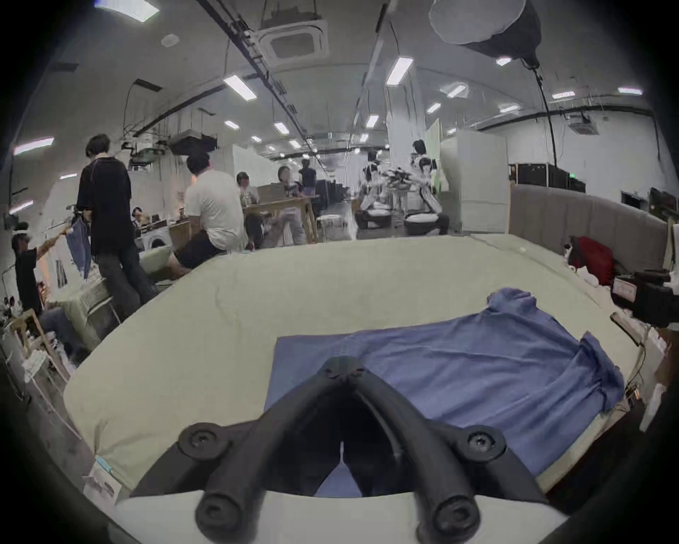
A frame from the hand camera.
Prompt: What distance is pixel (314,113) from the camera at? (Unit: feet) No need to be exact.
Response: Around 20 feet.

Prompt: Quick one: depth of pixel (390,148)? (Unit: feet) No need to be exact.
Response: Around 17 feet.

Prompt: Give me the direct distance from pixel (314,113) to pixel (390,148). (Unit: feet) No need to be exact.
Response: Around 12 feet.

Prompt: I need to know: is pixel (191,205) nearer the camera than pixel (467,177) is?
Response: Yep.

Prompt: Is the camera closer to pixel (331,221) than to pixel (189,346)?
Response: Nope.

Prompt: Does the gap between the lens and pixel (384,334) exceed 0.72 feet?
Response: Yep.

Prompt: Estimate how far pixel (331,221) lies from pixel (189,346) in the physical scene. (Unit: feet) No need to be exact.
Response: Around 8 feet.

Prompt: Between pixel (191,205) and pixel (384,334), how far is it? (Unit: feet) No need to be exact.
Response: Around 5 feet.

